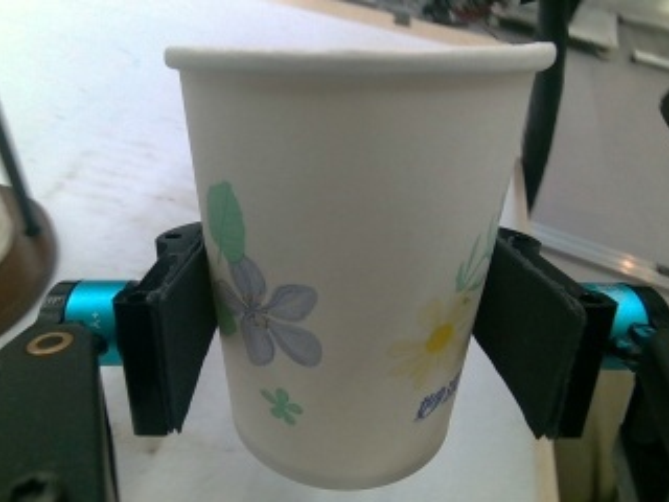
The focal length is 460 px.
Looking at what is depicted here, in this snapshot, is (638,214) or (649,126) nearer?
(638,214)

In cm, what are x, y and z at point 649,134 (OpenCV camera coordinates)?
(117.3, -43.5, 178.0)

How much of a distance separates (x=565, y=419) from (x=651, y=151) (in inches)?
77.42

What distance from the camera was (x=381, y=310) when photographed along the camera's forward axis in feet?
0.23

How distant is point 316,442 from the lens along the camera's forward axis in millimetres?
86

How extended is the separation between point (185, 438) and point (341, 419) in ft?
0.35

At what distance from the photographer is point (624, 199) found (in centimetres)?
142.2

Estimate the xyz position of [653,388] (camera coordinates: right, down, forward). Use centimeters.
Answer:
(4.3, 1.9, 6.5)

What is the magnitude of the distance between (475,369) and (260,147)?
0.595ft

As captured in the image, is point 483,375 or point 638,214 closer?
point 483,375

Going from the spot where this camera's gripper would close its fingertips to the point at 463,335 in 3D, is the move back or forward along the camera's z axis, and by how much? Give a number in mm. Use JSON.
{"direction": "back", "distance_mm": 26}

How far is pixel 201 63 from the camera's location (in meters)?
0.06

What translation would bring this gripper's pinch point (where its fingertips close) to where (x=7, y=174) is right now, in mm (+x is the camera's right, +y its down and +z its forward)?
(-138, -34, 66)

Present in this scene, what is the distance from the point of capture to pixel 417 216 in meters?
0.07

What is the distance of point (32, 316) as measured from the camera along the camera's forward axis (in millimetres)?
186

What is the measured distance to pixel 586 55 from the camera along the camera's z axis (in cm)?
232.9

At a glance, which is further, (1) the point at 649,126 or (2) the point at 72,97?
(1) the point at 649,126

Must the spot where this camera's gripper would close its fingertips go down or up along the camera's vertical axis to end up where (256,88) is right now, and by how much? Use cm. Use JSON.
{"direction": "up", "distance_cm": 2.3}

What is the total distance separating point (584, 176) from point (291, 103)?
1639mm

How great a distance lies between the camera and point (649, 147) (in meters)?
1.70

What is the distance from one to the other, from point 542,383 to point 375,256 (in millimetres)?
38

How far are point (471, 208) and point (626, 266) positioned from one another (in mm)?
1324

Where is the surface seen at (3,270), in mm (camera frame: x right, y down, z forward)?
(-145, 9, 187)

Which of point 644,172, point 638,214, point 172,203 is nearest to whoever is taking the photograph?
point 172,203

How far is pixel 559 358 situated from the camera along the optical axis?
0.245ft

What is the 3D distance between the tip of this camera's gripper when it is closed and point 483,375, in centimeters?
13.0

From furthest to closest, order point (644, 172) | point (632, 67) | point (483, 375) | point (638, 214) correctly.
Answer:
1. point (632, 67)
2. point (644, 172)
3. point (638, 214)
4. point (483, 375)
